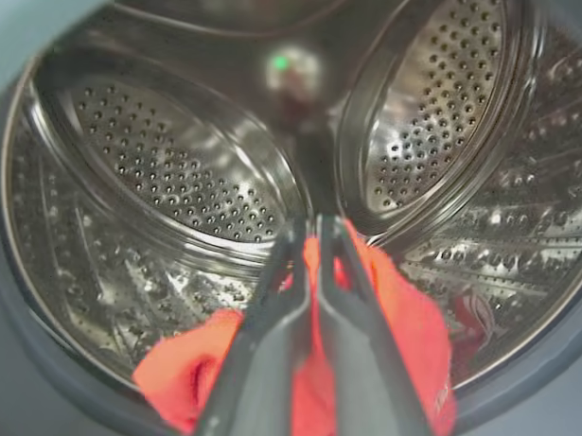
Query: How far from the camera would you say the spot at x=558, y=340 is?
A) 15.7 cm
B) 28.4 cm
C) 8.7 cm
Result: B)
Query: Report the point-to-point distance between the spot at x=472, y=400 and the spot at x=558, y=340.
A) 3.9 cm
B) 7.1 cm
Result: B)
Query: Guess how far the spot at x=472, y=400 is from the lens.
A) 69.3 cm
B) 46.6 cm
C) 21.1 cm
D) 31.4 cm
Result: D)
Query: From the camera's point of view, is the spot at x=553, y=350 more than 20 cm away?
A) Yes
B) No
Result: A)
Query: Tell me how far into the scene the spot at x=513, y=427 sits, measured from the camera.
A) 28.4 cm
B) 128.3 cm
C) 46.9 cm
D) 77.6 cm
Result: A)
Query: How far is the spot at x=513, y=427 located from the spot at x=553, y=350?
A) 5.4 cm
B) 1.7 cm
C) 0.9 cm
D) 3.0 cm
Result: A)
